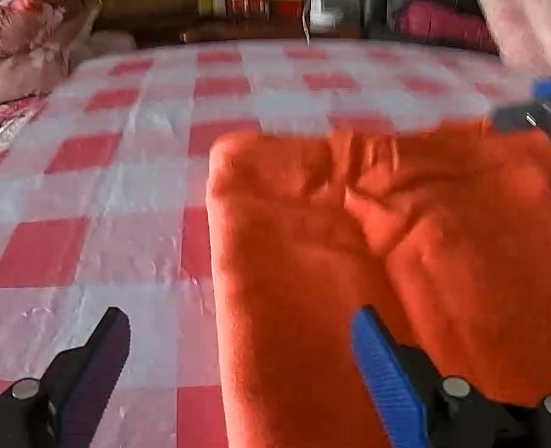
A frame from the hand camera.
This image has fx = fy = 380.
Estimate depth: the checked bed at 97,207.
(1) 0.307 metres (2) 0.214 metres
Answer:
2
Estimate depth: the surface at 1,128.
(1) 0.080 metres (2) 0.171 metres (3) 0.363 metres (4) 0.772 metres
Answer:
4
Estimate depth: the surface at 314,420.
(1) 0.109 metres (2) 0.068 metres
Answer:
1
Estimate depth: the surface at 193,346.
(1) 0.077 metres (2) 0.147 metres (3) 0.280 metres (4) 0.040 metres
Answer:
2
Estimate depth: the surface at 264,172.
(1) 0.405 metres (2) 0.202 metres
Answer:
2
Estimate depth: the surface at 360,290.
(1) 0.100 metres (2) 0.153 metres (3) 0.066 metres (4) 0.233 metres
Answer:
2
